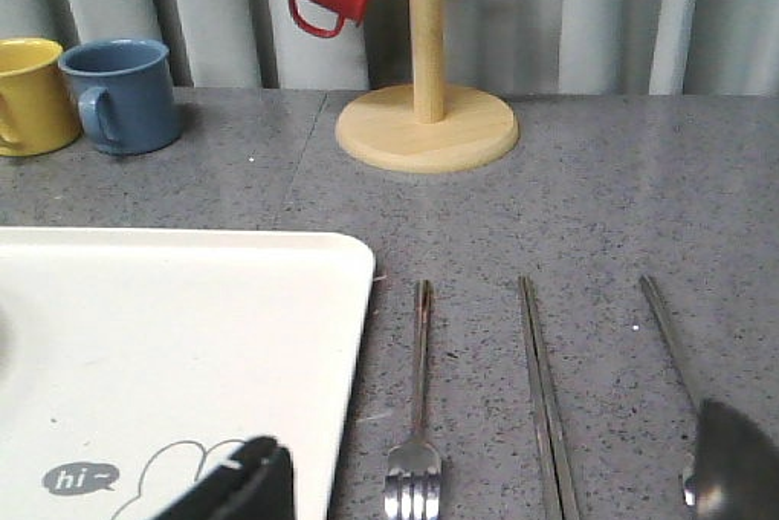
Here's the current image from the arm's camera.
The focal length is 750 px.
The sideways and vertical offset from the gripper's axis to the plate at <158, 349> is 18 centimetres to the left and 10 centimetres down.
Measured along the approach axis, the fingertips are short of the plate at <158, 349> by 26 centimetres.
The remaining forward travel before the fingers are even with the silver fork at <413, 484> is 18 centimetres.
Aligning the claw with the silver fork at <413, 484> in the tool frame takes 4 centimetres to the left and 13 centimetres down.
